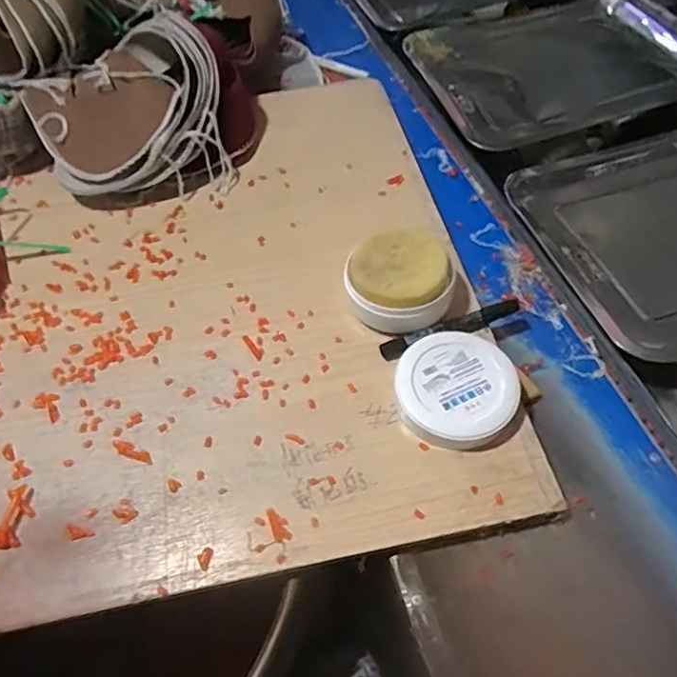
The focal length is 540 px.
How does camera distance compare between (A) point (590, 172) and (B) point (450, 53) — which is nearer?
(A) point (590, 172)

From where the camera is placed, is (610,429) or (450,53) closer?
(610,429)

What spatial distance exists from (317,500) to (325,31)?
79.2 centimetres

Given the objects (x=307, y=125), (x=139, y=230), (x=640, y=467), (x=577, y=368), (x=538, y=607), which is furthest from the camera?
(x=307, y=125)

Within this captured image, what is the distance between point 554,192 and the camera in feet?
2.028

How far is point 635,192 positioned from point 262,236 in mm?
426

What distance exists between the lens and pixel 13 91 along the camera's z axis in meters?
0.660

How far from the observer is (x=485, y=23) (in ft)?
2.600

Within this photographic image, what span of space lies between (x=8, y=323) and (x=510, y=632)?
540mm

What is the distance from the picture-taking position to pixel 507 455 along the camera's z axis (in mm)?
446

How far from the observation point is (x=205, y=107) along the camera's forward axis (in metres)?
0.588

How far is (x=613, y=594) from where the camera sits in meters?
0.406

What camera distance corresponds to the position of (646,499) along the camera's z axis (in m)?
0.441

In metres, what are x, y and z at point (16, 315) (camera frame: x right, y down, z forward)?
(-0.332, -0.023, 0.549)

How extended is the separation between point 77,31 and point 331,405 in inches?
25.46

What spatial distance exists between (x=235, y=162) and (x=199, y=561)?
0.448 metres

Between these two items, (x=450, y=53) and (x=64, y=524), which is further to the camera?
(x=450, y=53)

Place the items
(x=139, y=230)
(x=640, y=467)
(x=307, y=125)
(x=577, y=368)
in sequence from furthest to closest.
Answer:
(x=307, y=125) > (x=139, y=230) > (x=577, y=368) > (x=640, y=467)

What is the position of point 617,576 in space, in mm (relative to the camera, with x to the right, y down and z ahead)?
(211, 180, 412)

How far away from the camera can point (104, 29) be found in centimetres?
72.8

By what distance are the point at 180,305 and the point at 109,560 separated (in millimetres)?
246

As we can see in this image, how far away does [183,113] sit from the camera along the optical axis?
0.585 meters

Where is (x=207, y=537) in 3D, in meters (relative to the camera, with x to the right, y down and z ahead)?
(-0.103, 0.156, 0.419)
